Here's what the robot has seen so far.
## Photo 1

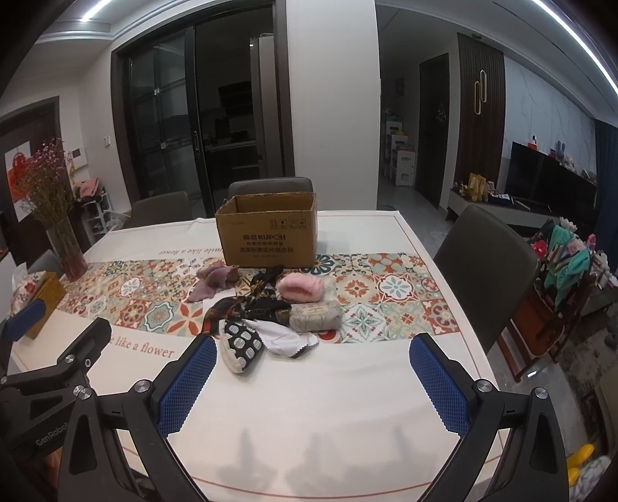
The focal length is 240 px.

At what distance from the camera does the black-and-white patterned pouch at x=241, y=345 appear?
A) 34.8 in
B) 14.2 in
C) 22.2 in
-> B
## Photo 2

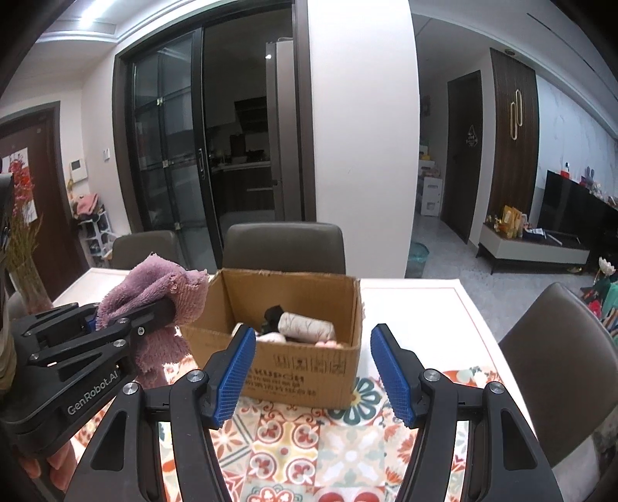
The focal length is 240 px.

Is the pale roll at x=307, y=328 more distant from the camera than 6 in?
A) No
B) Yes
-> B
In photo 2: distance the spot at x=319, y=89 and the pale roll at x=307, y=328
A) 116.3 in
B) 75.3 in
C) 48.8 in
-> C
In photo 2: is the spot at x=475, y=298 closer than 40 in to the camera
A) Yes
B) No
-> B
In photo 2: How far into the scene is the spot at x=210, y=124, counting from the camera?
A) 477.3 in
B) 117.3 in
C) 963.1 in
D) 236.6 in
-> B
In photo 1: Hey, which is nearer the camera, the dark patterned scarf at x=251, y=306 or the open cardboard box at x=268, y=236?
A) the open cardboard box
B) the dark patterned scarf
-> B
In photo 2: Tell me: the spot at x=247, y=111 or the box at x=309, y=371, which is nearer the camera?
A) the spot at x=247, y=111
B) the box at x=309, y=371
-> B
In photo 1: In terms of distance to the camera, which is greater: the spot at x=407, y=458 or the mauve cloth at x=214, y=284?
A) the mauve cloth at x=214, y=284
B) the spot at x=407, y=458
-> A
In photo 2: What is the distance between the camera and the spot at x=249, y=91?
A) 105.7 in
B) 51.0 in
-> A
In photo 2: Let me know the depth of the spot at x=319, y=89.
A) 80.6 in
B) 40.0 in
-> B
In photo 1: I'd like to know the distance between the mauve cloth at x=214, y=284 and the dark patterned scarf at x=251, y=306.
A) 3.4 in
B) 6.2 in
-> B
